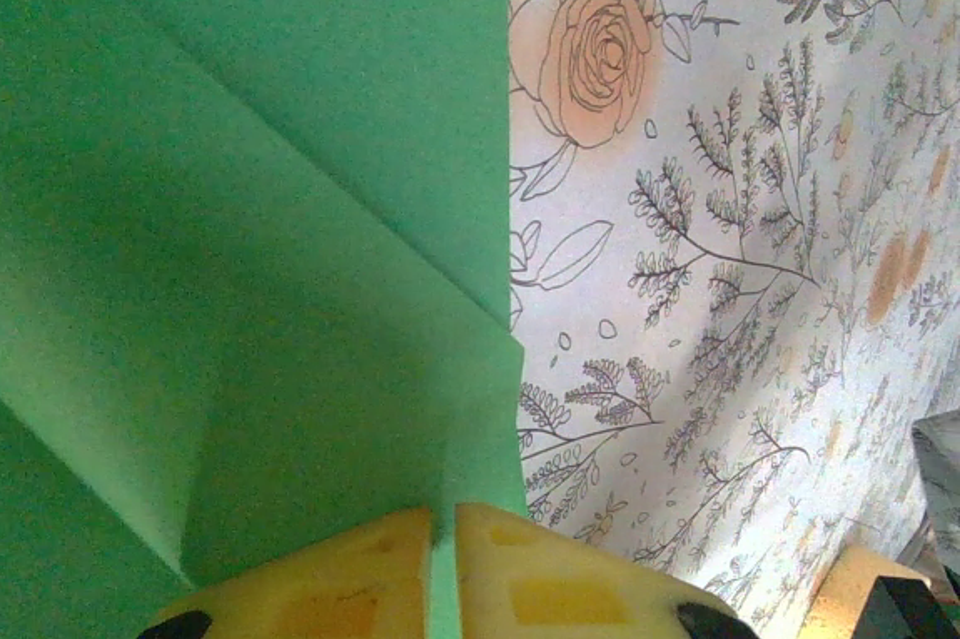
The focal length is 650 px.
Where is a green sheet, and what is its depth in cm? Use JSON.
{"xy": [246, 364], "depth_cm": 6.6}
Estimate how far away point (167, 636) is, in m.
0.061
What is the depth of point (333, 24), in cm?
6.7
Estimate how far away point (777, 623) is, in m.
0.285
